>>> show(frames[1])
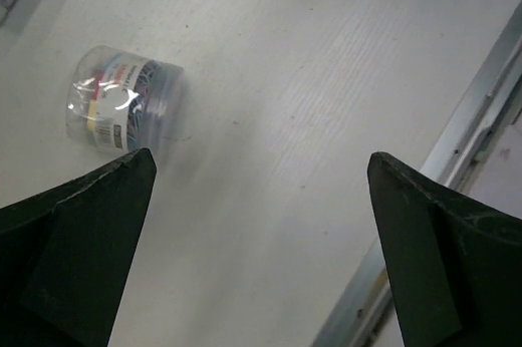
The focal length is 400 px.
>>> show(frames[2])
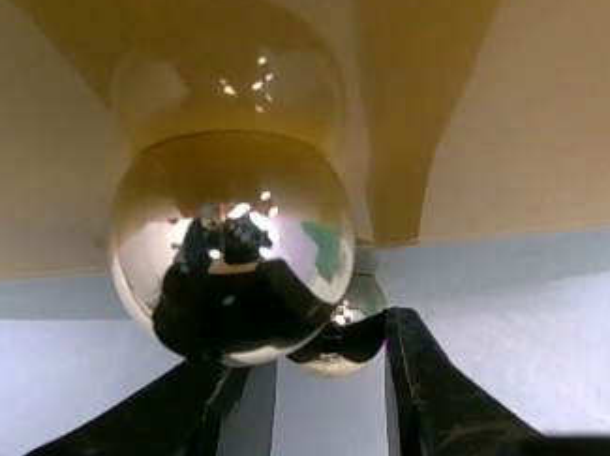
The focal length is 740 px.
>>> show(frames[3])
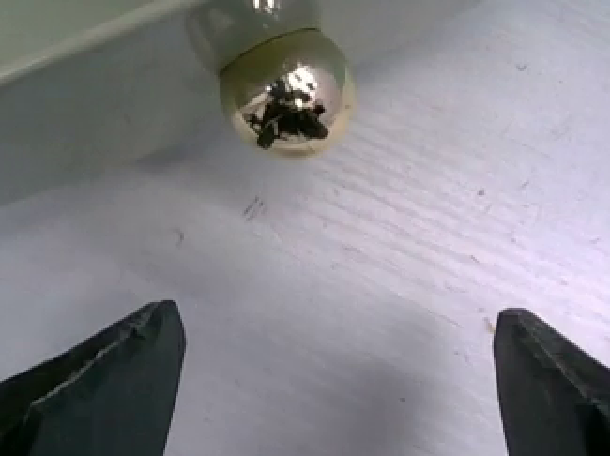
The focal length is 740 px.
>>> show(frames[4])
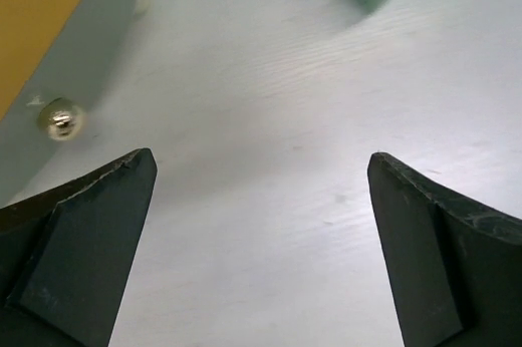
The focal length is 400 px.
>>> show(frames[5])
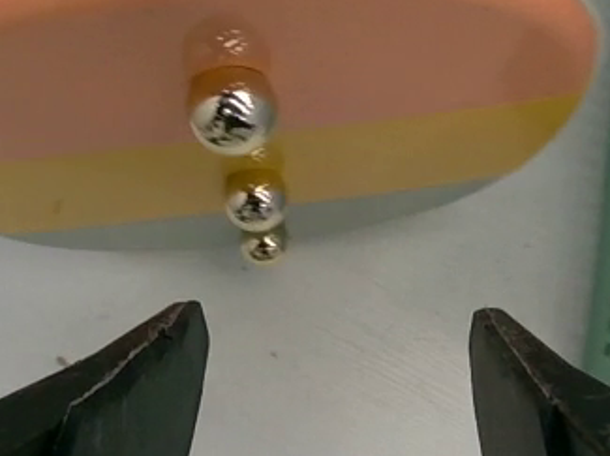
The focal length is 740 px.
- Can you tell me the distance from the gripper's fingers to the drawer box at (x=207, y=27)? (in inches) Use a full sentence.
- The straight-line distance between the gripper tips and the drawer box at (x=207, y=27) is 2.7 inches.
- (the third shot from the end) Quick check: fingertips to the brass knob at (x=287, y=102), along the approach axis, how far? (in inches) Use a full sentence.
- The forward distance from the fingertips along the gripper's axis to the brass knob at (x=287, y=102) is 0.4 inches.
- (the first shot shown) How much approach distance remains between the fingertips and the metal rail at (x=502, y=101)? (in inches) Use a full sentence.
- The approach-axis offset between the TCP and the metal rail at (x=502, y=101) is 4.9 inches.
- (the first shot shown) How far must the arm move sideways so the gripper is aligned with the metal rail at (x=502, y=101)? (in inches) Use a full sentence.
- Compared with the fingertips, the metal rail at (x=502, y=101) sits off to the side by 7.3 inches right.
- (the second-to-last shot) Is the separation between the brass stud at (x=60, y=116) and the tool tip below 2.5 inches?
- No
